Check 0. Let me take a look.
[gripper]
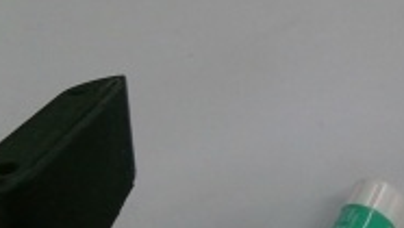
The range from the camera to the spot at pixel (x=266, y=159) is 22.9 cm.
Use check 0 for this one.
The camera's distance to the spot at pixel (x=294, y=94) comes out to 25.4 cm.
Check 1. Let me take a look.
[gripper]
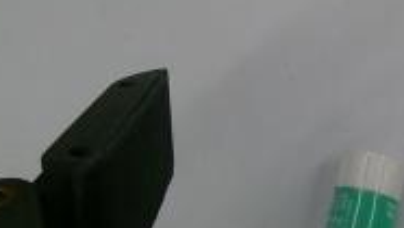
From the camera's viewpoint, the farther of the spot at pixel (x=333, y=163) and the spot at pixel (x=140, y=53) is the spot at pixel (x=140, y=53).
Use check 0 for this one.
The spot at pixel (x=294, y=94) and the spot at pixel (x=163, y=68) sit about 7.4 cm from each other.
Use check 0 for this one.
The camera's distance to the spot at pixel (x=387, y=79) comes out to 25.7 cm.
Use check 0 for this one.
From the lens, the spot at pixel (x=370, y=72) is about 26.1 cm away.
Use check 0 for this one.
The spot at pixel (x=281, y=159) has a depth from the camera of 22.8 cm.
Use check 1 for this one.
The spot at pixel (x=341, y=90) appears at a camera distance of 20.3 cm.
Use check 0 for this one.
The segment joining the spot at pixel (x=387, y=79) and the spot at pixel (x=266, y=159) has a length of 9.0 cm.
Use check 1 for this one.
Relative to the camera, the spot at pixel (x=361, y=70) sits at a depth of 20.3 cm.
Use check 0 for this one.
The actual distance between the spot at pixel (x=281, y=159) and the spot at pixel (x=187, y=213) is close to 5.1 cm.
